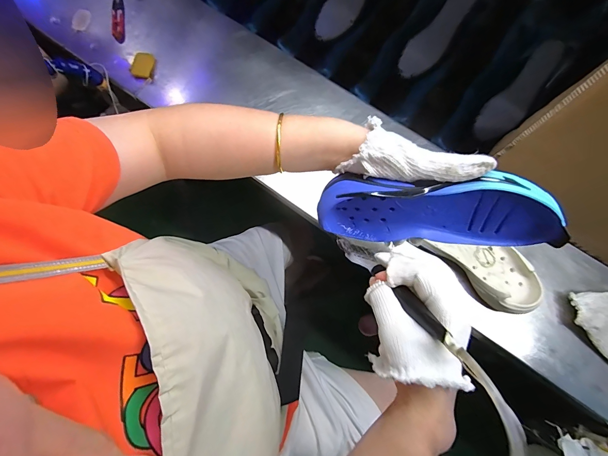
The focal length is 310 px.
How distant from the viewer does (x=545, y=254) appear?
53.4cm

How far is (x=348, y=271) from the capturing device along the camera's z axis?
3.812ft

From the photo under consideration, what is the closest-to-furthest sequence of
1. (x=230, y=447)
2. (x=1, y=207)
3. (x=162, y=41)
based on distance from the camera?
(x=1, y=207) < (x=230, y=447) < (x=162, y=41)

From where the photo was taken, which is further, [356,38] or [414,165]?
[356,38]

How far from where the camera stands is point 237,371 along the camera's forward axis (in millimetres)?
244

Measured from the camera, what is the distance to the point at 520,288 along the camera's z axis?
0.484m

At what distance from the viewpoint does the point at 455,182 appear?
0.286m

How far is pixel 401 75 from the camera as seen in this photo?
644 mm

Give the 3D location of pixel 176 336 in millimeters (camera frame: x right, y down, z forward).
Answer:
(-82, 69, 200)

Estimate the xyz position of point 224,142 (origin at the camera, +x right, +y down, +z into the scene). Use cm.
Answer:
(-7.7, -8.4, 30.5)

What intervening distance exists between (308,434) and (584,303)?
18.45 inches

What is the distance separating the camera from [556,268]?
0.524 meters

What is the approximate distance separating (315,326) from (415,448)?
925 mm

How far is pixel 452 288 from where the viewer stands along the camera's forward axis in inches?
21.54

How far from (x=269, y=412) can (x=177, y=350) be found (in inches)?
4.51

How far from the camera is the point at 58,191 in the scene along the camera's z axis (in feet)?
0.681

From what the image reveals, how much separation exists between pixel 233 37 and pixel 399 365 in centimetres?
64.8

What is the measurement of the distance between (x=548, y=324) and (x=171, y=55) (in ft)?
2.701

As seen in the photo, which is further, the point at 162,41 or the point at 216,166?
the point at 162,41

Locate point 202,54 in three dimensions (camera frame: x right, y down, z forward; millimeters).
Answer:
(-200, -342, 618)

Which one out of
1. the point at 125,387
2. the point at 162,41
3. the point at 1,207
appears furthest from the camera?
the point at 162,41

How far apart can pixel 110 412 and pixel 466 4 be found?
805mm

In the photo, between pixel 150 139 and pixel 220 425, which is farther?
pixel 150 139
